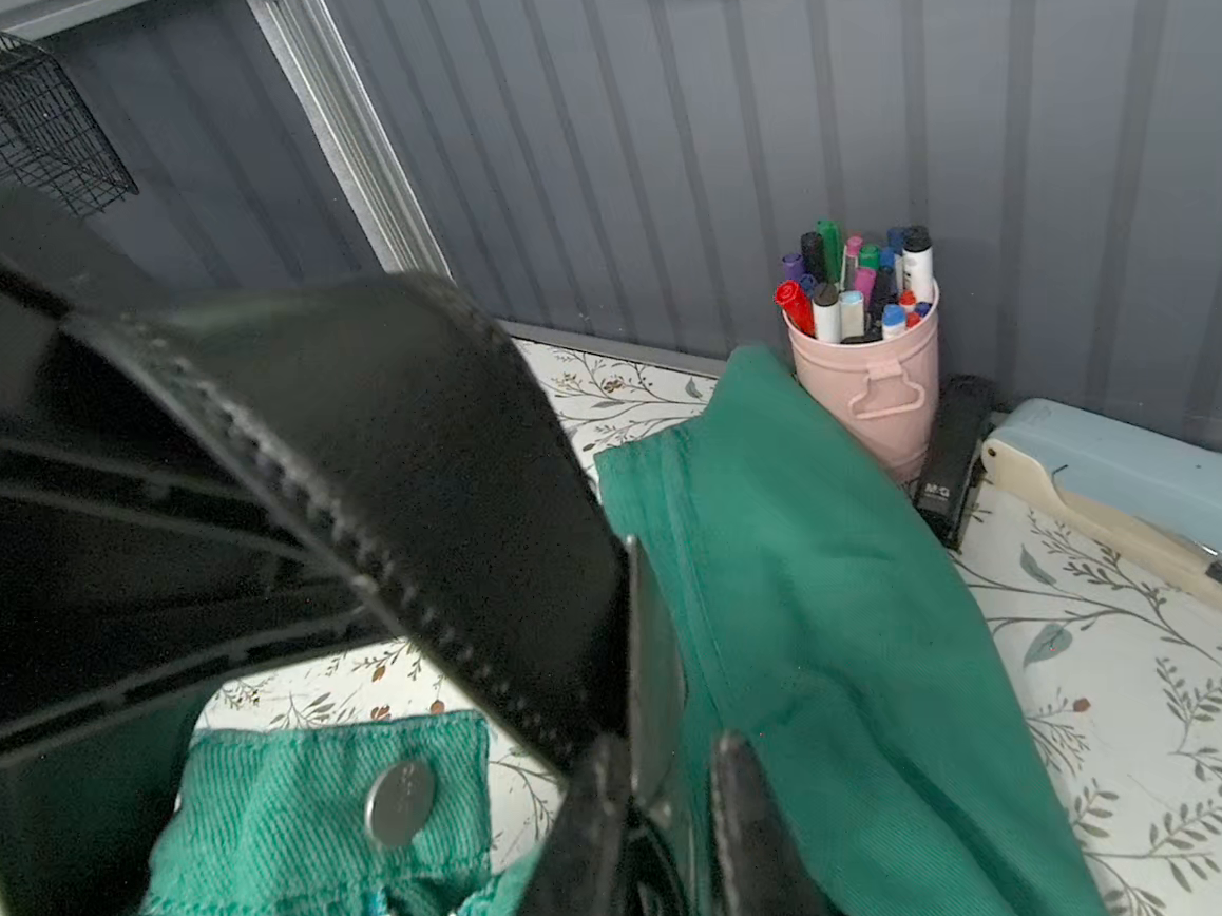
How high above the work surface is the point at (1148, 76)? 20.7 cm
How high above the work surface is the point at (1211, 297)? 8.8 cm
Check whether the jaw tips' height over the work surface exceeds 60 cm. no
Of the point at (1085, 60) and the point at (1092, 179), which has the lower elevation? the point at (1092, 179)
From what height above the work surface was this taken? 36.8 cm
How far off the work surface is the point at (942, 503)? 3.2 cm
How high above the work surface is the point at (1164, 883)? 0.0 cm
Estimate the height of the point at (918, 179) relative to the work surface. 15.2 cm
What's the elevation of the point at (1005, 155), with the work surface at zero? 16.7 cm
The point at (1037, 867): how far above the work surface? 2.5 cm
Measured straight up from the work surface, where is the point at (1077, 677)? 0.0 cm
